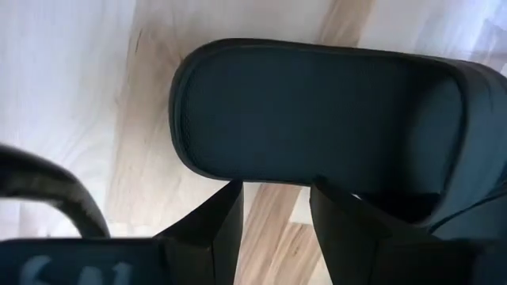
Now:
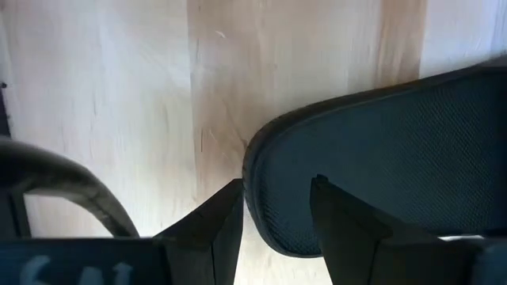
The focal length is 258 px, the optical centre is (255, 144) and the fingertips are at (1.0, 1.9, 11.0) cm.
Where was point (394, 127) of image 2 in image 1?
[319, 81]
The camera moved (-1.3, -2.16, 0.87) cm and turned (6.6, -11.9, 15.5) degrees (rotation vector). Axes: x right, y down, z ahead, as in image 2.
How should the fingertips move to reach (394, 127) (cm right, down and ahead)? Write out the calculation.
In image 1: (319, 81)
Lens distortion: small
Corrected for the turn = (319, 81) rotated by (-6.6, 11.9, -15.5) degrees = (360, 86)
Disparity in y = 86 - 127 = -41 px
Pixels from centre = 86 - 144 = -58 px
Depth = (focal length × move down - pixels from centre × move ahead) / disparity = (258 × (-2.16) - (-58) × 0.87) / (-41) = (-557.28 - (-50.46)) / (-41) = -506.82 / (-41) = 12.4 cm
Right of the camera = (x - centre x) × depth / focal length = (394 - 255) × 12.4 / 258 = 6.7 cm
Down from the camera = (y - centre y) × depth / focal length = (127 - 144) × 12.4 / 258 = -0.8 cm
From the fingertips = (right, down, depth) - fingertips = (6.7, -0.8, 12.4) - (1.0, 1.9, 11.0) = (5.7, -2.7, 1.4) cm
Between the fingers? no
